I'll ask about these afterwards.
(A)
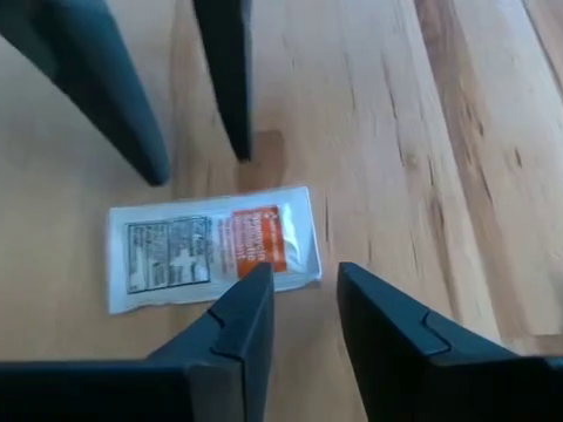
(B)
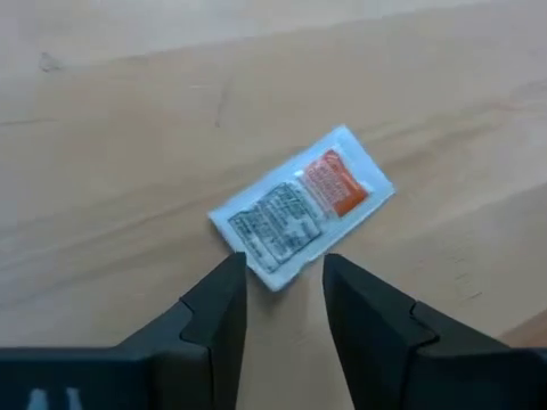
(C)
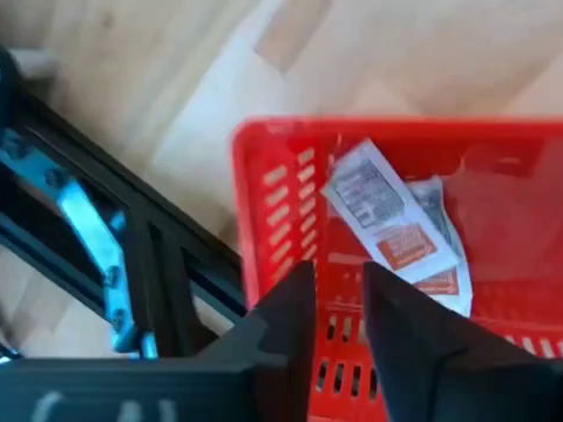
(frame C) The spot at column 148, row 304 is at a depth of 15.2 centimetres.
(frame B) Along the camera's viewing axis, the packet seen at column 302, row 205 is 12.4 centimetres out.
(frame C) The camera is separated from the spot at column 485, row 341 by 6.0 centimetres.
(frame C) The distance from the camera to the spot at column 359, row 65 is 14.2 centimetres.
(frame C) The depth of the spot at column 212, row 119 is 16.9 centimetres.
